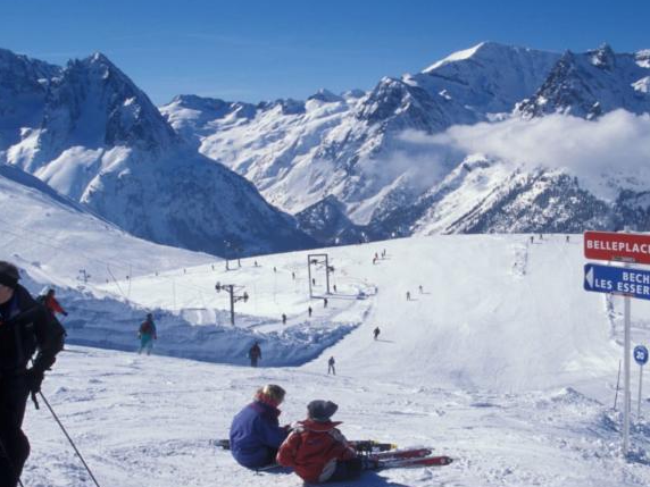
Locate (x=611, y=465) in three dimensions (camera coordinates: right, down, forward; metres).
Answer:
(4.26, 3.32, 9.79)

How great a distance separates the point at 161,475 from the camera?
8.46m

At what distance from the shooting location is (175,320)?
36.0 metres

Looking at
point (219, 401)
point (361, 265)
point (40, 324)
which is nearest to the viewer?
point (40, 324)

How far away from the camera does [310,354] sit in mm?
41171

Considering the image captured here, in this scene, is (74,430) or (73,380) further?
(73,380)

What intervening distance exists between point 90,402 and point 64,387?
1.52 meters

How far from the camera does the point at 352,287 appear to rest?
215 ft

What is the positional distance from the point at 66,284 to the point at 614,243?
33.4 metres

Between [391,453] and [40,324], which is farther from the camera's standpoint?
[391,453]

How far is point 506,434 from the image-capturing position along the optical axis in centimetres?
1178

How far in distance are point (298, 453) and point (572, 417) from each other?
9025 mm

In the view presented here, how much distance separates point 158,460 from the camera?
30.1 ft

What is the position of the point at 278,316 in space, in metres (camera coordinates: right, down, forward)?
(-3.60, 5.86, 55.70)

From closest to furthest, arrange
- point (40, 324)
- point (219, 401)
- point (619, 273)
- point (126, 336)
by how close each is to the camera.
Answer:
point (40, 324)
point (619, 273)
point (219, 401)
point (126, 336)

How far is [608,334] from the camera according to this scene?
44537 mm

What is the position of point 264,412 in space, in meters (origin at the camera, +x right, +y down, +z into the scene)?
(-0.76, 2.16, 8.85)

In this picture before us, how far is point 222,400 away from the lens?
1419 cm

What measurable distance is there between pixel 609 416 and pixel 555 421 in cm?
266

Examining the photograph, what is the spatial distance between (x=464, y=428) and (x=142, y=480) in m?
6.21

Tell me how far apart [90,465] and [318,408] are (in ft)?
9.45

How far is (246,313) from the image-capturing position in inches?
2211
